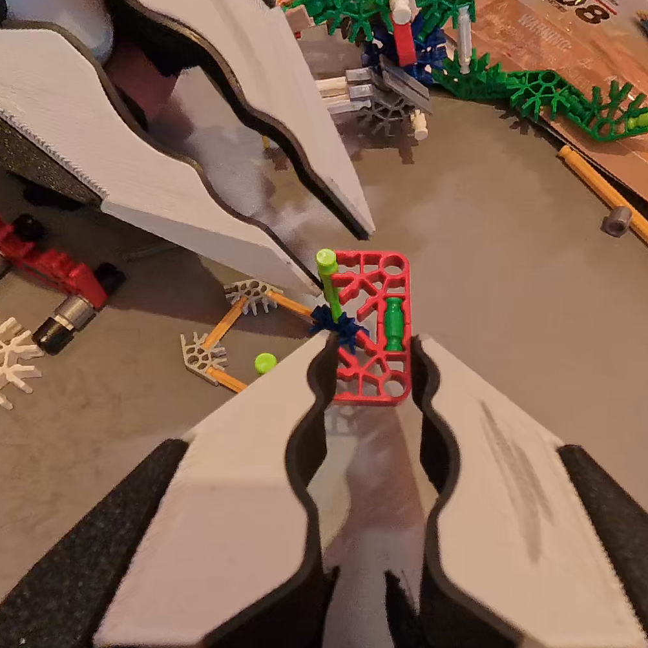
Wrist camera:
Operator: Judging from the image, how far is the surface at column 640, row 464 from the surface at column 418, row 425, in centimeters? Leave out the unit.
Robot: 8.4
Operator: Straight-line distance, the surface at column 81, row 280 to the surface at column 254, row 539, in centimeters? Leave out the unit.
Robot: 14.3
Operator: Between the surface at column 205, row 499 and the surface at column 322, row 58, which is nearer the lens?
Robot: surface at column 205, row 499
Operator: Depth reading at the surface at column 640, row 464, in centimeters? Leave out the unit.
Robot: 17.6
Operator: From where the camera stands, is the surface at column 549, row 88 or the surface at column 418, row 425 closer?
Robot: surface at column 418, row 425
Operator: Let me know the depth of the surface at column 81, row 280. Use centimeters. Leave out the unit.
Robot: 19.0
